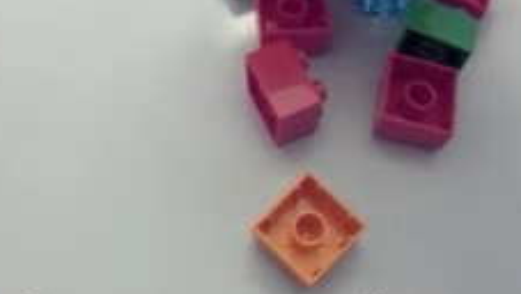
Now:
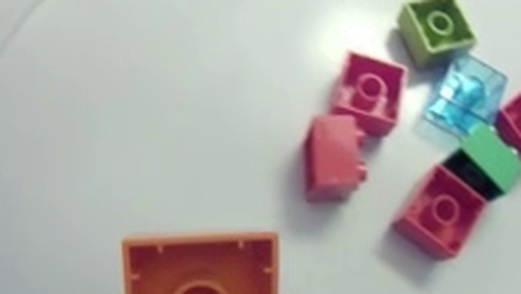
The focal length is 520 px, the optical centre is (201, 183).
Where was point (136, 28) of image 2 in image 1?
[39, 52]
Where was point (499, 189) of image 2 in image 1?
[463, 52]
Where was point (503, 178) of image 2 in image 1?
[463, 40]
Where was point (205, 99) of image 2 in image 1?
[133, 89]
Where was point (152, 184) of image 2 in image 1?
[114, 193]
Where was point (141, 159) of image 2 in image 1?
[92, 173]
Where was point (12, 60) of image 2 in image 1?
out of view
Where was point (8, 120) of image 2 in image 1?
out of view
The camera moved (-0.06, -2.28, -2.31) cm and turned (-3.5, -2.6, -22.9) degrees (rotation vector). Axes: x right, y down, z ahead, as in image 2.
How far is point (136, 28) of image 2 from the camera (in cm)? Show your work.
Same point in image 1: (39, 52)
Lens distortion: too large to triangulate
Depth by eye ~ 27.3 cm
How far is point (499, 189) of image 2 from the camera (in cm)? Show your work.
Same point in image 1: (463, 52)
Lens distortion: too large to triangulate
Depth by eye ~ 20.9 cm
